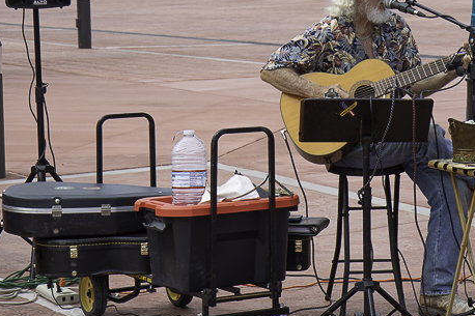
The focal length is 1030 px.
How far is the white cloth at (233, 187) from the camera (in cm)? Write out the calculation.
Edges: (199, 202), (259, 196)
True span ≈ 27.9 cm
Span in pixels = √((259 - 199)² + (202 - 196)²) = 60 px
Distance = focal length · true span / span in pixels = 1030 · 27.9 / 60 = 478.9 cm
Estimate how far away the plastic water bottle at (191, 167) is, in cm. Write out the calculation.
Edges: (189, 130), (189, 205)
True span ≈ 34.1 cm
Span in pixels = 205 - 130 = 75 px
Distance = focal length · true span / span in pixels = 1030 · 34.1 / 75 = 468.3 cm
